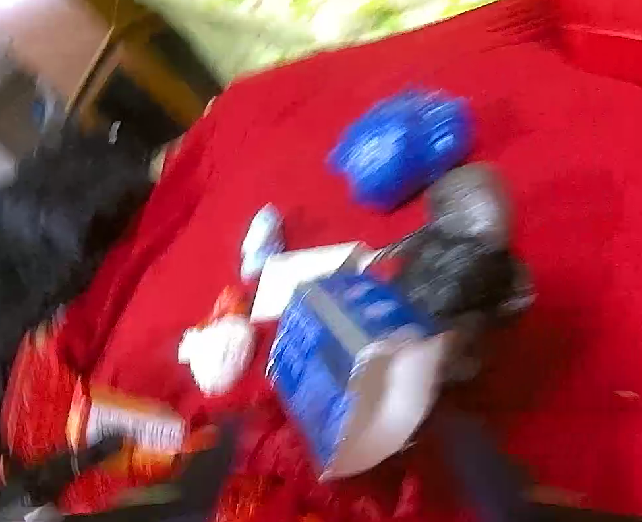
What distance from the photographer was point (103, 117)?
1128 mm

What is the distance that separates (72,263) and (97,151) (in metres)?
0.421

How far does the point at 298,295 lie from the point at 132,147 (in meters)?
1.038

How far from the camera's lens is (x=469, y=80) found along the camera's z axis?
35.5cm

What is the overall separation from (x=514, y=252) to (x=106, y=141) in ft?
3.786

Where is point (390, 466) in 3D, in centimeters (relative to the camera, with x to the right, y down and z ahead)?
(3.2, 9.7, 17.1)

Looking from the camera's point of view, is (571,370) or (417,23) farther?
(417,23)

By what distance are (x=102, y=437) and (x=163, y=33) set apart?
1.143 meters

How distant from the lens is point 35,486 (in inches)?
6.52

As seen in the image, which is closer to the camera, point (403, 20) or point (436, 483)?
point (436, 483)

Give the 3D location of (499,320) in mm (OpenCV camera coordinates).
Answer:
(85, 27, 178)

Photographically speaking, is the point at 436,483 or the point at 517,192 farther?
the point at 517,192

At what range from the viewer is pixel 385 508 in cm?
15.8

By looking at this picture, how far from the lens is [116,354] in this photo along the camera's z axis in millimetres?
536

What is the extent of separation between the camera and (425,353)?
136 millimetres

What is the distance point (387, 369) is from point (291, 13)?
2.812 ft

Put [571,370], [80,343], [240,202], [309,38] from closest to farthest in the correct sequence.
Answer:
[571,370], [240,202], [80,343], [309,38]

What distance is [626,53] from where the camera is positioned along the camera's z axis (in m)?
0.196

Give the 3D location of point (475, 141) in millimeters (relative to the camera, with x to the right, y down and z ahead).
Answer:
(113, -91, 277)

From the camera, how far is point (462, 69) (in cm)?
38.1

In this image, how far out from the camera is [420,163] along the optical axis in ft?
0.841

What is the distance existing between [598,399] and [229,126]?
27.75 inches

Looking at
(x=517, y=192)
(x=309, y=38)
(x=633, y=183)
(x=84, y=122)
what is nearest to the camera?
(x=633, y=183)
